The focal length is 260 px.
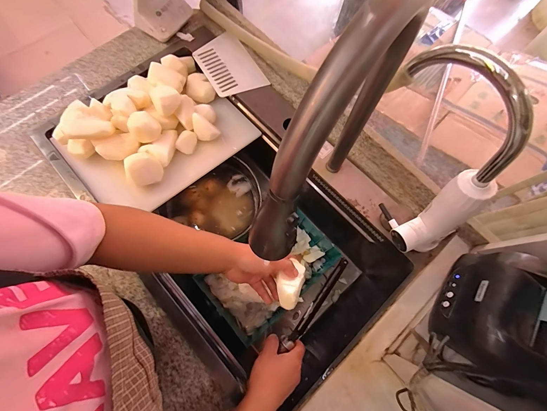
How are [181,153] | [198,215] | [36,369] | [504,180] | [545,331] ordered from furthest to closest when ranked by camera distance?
1. [504,180]
2. [198,215]
3. [181,153]
4. [545,331]
5. [36,369]

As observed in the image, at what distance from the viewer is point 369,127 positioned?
0.563 m

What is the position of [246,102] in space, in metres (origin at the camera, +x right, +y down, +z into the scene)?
(-0.065, -0.248, 0.631)

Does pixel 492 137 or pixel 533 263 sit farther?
pixel 492 137

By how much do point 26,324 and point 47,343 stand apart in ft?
0.073

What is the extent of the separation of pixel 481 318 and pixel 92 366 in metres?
0.450

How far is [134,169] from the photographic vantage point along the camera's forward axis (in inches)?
20.00

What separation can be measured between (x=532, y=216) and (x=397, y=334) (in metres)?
0.435

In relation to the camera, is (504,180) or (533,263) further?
(504,180)

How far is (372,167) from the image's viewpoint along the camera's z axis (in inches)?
22.85

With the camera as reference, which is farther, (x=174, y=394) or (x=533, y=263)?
(x=174, y=394)

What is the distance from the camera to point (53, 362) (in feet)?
0.699

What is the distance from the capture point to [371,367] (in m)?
0.436

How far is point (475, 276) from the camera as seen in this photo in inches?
15.46

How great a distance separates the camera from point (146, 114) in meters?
0.548

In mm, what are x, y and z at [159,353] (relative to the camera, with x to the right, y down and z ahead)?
(-194, 250, 443)

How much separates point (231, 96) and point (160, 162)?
0.768ft

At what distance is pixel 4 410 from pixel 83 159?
19.23 inches

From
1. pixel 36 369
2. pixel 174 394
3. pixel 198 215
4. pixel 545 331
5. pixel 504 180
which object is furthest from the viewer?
pixel 504 180

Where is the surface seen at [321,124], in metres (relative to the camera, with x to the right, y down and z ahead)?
(0.031, -0.052, 0.168)

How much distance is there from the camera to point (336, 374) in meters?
0.434

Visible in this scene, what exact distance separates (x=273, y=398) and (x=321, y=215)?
53.0 cm

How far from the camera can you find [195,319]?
19.76 inches
